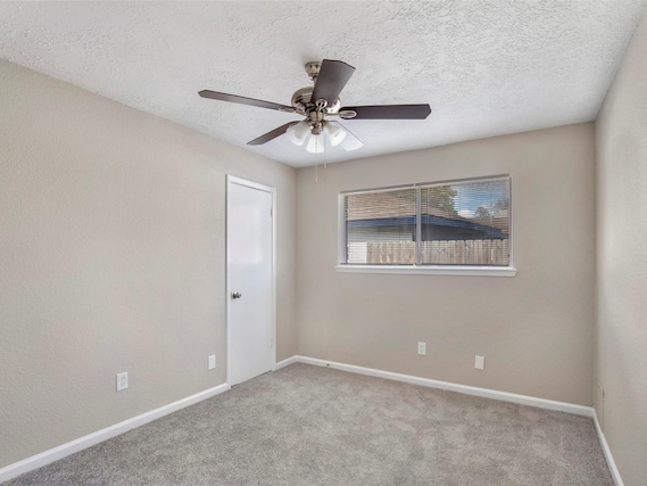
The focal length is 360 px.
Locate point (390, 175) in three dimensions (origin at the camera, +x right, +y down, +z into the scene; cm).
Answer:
(72, -72, 387)

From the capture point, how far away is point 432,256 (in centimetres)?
369

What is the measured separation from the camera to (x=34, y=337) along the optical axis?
7.19ft

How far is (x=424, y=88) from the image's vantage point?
236 cm

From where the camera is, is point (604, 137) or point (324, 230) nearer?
point (604, 137)

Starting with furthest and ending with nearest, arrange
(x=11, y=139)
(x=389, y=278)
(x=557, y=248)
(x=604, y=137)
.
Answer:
1. (x=389, y=278)
2. (x=557, y=248)
3. (x=604, y=137)
4. (x=11, y=139)

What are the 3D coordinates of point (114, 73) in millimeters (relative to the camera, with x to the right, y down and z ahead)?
(-1278, -1036, 2223)

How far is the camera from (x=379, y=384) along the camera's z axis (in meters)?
3.63

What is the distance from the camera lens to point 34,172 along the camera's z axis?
87.1 inches

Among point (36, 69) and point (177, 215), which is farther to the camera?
point (177, 215)

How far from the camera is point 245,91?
2.41m

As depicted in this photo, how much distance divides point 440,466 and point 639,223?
172 centimetres

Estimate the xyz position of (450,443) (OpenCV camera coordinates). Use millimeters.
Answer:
(871, 1367, 2481)

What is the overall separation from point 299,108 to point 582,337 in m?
2.82

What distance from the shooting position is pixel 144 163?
284 cm

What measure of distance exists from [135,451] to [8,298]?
48.4 inches

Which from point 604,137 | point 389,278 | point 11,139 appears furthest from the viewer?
point 389,278

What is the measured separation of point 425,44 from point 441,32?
0.37 feet

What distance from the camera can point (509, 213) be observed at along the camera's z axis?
328 cm

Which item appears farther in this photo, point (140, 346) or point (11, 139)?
point (140, 346)

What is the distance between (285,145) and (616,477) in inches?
134

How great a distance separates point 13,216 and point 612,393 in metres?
3.71

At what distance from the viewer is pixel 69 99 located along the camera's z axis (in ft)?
7.81
